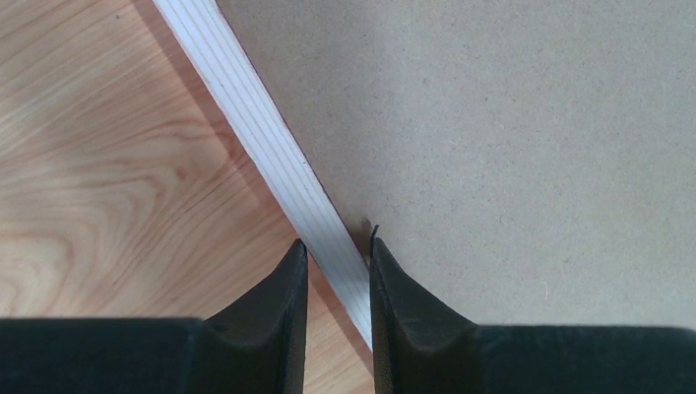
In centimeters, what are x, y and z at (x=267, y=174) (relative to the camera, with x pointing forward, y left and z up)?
(13.6, 2.6, 0.7)

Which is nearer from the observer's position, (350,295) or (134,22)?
(134,22)

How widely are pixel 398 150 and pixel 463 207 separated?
0.114 ft

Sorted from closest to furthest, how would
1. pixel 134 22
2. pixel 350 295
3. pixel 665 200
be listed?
1. pixel 134 22
2. pixel 350 295
3. pixel 665 200

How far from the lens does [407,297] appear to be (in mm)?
92

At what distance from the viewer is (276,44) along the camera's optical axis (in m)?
0.13

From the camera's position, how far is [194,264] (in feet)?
0.49

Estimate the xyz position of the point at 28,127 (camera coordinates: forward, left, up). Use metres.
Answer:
(0.126, 0.097, 0.021)

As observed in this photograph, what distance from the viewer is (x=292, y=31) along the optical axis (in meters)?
0.13

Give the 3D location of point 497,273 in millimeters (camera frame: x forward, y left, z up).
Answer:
(173, -60, -31)

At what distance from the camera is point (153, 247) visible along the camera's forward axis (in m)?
0.14

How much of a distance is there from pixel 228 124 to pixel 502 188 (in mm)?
102

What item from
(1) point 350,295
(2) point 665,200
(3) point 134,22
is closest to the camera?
(3) point 134,22

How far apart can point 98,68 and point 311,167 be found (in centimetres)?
7.1

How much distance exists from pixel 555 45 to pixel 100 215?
16.6cm

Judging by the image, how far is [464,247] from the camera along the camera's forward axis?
166mm

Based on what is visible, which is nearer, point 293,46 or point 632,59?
point 293,46

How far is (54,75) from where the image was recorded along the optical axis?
12.4 centimetres

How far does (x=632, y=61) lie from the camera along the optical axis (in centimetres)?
15.7

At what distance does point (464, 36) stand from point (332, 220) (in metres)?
0.07

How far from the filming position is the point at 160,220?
0.470 feet

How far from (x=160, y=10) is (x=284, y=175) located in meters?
0.06
